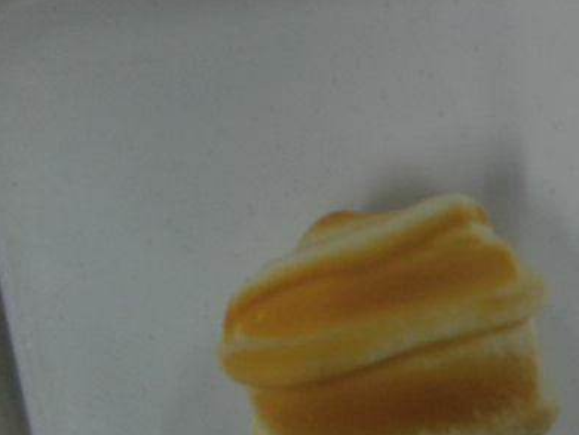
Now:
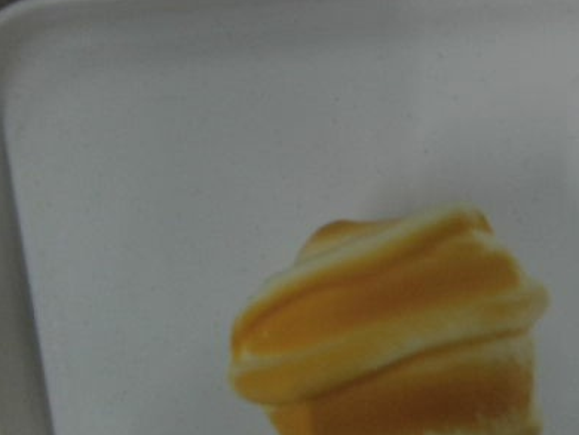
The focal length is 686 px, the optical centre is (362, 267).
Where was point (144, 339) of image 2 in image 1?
[127, 335]
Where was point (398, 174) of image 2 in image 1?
[410, 143]
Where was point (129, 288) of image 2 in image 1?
[108, 278]
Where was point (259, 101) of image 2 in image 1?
[247, 61]
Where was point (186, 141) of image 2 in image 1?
[165, 109]
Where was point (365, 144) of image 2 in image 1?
[372, 109]
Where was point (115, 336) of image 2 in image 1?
[94, 332]
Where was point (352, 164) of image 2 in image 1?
[357, 132]
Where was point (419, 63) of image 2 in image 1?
[433, 10]
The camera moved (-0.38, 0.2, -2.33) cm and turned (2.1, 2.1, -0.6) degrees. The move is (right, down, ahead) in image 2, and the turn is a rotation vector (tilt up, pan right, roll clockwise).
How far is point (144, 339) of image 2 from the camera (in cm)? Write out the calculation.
In image 1: (127, 335)
Lens distortion: small
Without the rotation = (127, 335) rotated by (-2.1, -2.1, 0.6) degrees = (97, 359)
Parallax in x = 97 − 144 = -47 px
Pixels from centre = 97 − 362 = -265 px
Depth = (focal length × move right − pixels from centre × move ahead) / parallax = (686 × (-0.38) − (-265) × (-2.33)) / (-47) = (-260.68 − 617.45) / (-47) = -878.13 / (-47) = 18.7 cm
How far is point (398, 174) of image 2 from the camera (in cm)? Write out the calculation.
In image 1: (410, 143)
Lens distortion: small
Without the rotation = (410, 143) rotated by (-2.1, -2.1, 0.6) degrees = (386, 169)
Parallax in x = 386 − 398 = -12 px
Pixels from centre = 386 − 362 = 24 px
Depth = (focal length × move right − pixels from centre × move ahead) / parallax = (686 × (-0.38) − 24 × (-2.33)) / (-12) = (-260.68 − (-55.92)) / (-12) = -204.76 / (-12) = 17.1 cm
